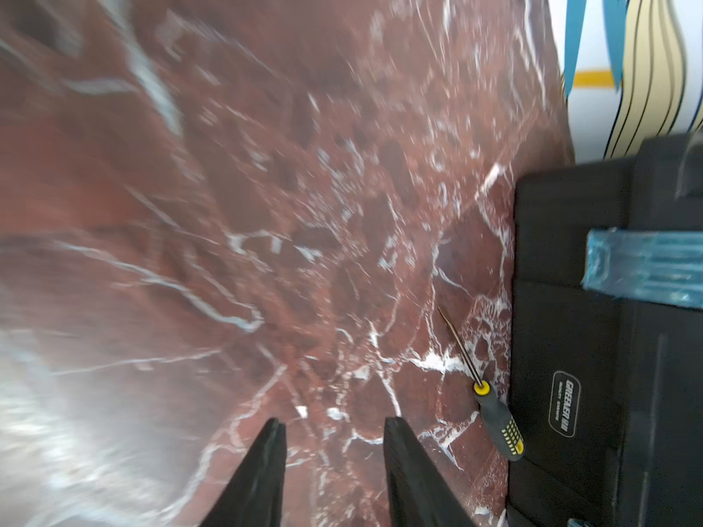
L/R of the black-yellow screwdriver at 498,418 w.r.t. gripper - right
TCP approach offset of the black-yellow screwdriver at 498,418 - 12.5 centimeters
